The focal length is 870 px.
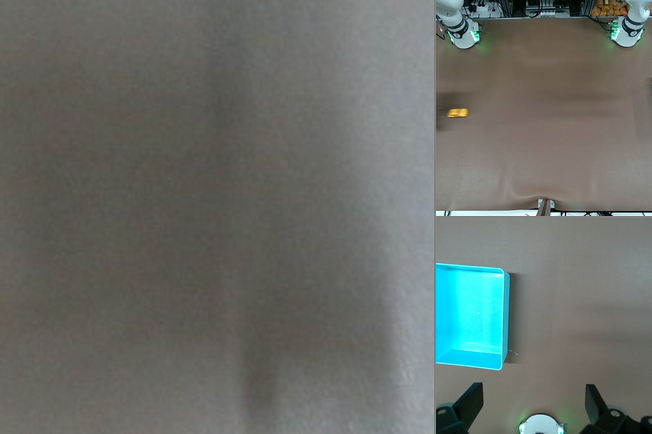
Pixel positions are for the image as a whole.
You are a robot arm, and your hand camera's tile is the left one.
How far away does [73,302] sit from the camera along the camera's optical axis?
0.196 m

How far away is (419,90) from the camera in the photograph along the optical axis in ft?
0.622

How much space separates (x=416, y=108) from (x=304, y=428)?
7.4 centimetres

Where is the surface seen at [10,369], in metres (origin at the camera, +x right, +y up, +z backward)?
(-0.048, -0.036, -0.197)

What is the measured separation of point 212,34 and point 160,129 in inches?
0.91

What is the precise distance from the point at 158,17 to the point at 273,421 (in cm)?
9.3

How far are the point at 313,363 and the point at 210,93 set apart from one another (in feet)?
0.209

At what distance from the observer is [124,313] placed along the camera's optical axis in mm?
196

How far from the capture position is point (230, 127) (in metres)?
0.191

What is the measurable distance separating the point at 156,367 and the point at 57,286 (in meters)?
0.029

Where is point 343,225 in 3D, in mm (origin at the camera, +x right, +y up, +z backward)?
(27, -2, -193)

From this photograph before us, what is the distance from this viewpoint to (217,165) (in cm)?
19.2

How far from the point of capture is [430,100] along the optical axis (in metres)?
0.190

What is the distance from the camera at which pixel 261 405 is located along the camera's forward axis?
0.197 metres

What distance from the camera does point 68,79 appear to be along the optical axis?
0.191m

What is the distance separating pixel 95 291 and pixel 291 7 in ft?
0.246

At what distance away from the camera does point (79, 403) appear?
198 millimetres

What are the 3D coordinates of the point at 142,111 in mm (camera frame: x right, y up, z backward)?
(-17, 23, -191)
